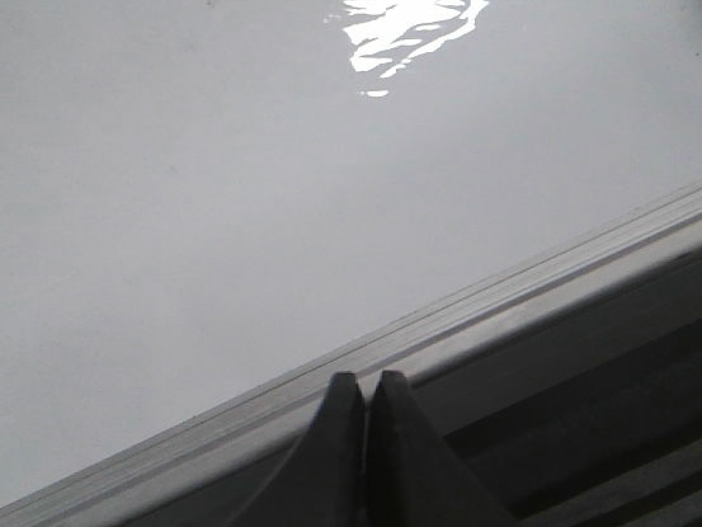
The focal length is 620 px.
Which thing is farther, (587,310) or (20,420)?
(20,420)

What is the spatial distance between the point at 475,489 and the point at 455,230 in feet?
0.438

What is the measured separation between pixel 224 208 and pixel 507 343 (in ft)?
0.342

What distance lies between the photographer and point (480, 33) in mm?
208

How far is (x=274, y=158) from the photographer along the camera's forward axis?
21.6 centimetres

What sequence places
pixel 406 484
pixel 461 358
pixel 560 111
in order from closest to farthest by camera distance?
1. pixel 406 484
2. pixel 461 358
3. pixel 560 111

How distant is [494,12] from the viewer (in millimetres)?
208

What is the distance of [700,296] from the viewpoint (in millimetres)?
200

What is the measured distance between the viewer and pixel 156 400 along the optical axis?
0.214 meters

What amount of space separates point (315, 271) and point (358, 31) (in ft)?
0.277

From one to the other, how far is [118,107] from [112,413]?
0.106 metres

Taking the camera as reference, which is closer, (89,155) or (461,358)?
(461,358)

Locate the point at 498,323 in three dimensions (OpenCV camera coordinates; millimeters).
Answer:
(43, 17, 182)

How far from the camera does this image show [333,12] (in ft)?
0.711

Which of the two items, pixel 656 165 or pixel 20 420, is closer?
pixel 656 165

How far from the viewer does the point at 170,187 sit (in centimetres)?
22.0

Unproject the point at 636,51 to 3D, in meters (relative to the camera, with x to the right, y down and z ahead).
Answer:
(0.092, -0.069, 0.199)

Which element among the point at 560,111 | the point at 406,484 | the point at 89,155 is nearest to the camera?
the point at 406,484

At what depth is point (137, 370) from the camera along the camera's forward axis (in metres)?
0.215

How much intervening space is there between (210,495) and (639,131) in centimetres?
17.2

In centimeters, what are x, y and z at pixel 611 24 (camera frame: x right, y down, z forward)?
(8.5, -7.8, 20.1)

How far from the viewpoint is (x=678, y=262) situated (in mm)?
183

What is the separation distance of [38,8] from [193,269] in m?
0.115
